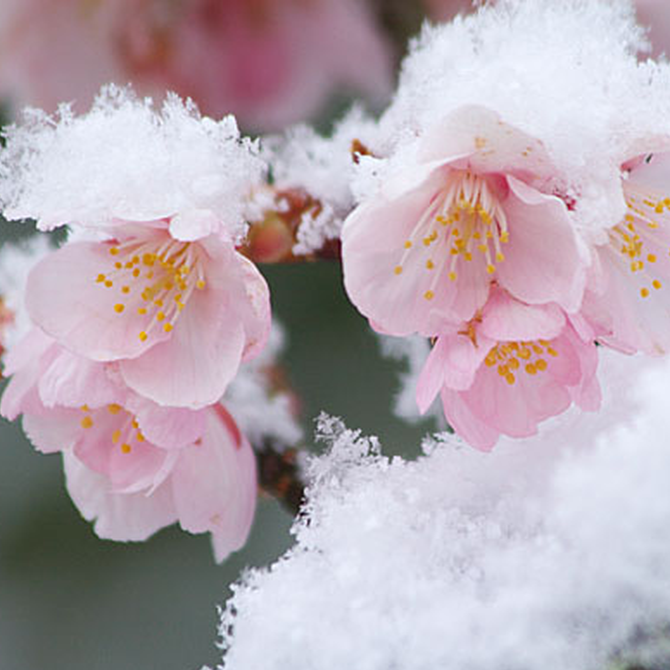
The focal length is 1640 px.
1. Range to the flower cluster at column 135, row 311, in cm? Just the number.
16.9
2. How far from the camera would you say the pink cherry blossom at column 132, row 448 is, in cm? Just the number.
17.3
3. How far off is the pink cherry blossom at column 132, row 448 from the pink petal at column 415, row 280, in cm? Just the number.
3.6
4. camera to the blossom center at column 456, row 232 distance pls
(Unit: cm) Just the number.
16.0
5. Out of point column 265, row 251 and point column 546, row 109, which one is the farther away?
point column 265, row 251
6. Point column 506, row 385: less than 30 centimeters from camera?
yes
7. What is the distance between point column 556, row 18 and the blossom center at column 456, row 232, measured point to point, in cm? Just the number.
2.4
